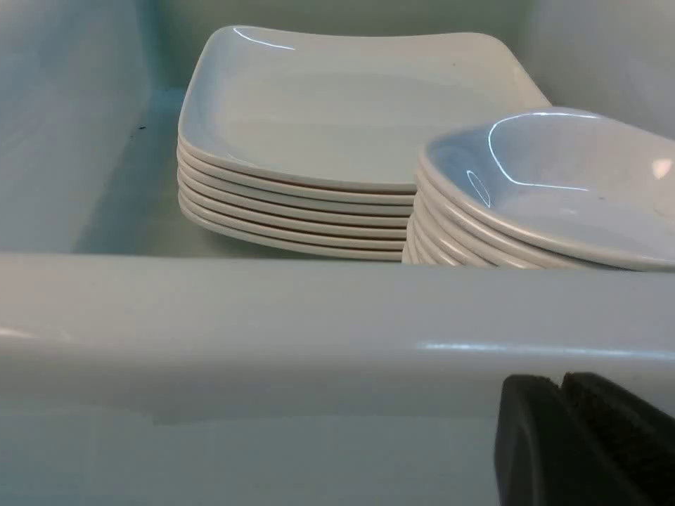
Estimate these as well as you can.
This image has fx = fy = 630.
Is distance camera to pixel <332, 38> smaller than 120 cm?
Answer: yes
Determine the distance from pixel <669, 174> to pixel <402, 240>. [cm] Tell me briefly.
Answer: Pixel <402, 240> lies at a distance from pixel <669, 174> of about 12.9 cm.
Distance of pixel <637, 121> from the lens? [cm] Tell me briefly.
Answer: Seen from the camera, pixel <637, 121> lies at a depth of 40.3 cm.
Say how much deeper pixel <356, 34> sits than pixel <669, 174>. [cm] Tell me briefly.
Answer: Pixel <356, 34> sits deeper in the scene than pixel <669, 174>, by 30.7 cm.
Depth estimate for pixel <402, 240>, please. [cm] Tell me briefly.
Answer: The z-distance from the camera to pixel <402, 240> is 34.4 cm.
